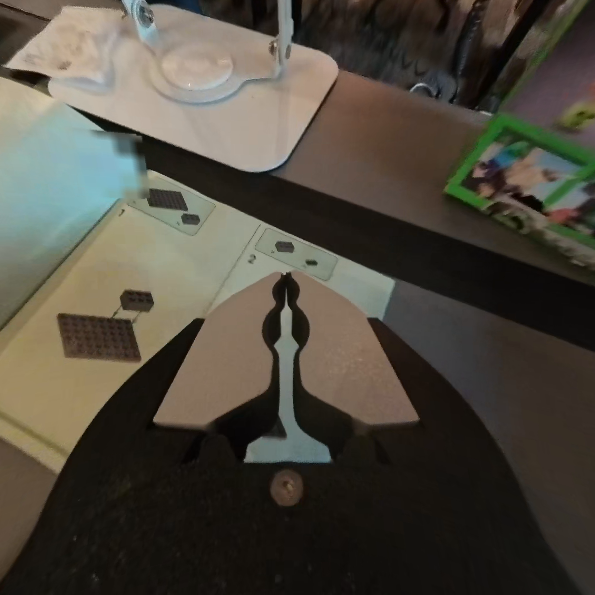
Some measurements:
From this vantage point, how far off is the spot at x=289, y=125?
approximately 0.231 m
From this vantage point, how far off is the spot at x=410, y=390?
approximately 0.073 m
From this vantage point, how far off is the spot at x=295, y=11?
approximately 1.401 m
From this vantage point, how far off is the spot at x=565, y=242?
approximately 0.192 m
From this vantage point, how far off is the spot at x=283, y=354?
approximately 0.164 m
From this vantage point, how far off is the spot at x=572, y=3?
approximately 0.145 m
